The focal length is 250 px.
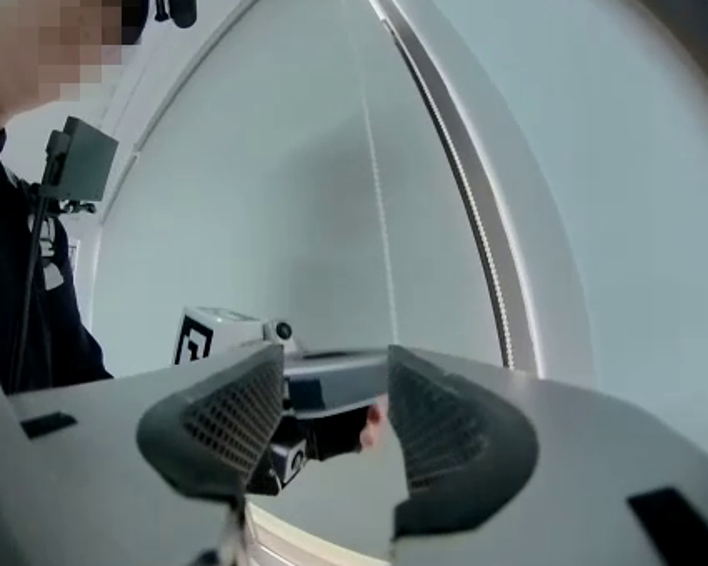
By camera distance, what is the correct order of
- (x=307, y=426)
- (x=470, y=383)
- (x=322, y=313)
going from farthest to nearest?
1. (x=322, y=313)
2. (x=307, y=426)
3. (x=470, y=383)

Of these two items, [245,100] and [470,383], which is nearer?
[470,383]

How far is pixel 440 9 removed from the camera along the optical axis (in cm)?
25.5

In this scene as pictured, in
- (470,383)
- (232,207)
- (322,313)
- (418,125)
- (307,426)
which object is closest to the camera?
(470,383)

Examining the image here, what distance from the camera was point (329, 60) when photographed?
0.373 metres

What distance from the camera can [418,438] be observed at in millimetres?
97

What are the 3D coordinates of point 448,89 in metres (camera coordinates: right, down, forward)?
(0.137, -0.258, 0.271)

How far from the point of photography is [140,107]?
93.4 cm

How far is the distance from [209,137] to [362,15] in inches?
22.06

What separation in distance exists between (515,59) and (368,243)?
0.322 m

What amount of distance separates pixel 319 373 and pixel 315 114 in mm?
434

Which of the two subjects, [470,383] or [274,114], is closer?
[470,383]

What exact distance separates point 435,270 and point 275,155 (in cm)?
37.6

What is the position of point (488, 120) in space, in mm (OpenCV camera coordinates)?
(172, -192, 251)

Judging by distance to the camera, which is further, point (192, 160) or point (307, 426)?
point (192, 160)

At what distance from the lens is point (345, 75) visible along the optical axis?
0.353m

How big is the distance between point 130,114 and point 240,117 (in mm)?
1281

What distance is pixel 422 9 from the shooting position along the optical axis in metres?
0.271

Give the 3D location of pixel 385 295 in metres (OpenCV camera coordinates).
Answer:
(0.041, 0.017, 0.328)

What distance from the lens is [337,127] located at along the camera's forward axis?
0.363 m

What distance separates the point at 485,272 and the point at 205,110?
3.129 ft

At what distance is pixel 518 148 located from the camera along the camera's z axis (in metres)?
0.238

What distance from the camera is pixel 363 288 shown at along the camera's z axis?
0.345m
